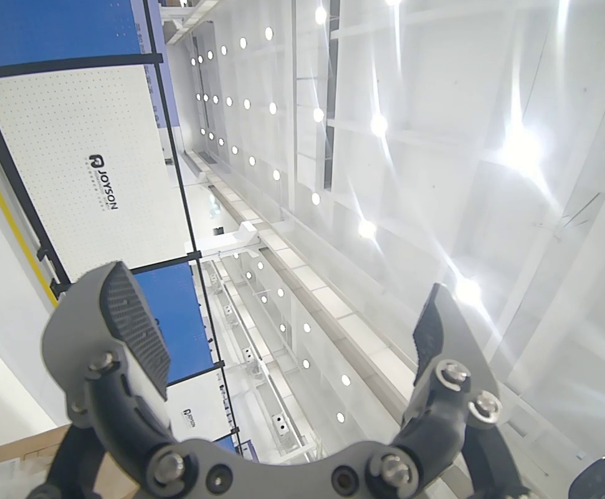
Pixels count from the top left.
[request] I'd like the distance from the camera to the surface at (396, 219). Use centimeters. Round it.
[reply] Looks like 506cm.
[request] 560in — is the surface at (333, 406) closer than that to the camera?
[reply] yes
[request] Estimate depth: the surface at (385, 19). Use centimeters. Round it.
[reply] Somewhere near 413cm.
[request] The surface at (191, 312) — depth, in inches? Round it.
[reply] I'd estimate 109in.
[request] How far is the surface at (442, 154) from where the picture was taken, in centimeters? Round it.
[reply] The depth is 417cm.
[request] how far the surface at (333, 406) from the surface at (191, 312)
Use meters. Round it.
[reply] That's roughly 4.69m.
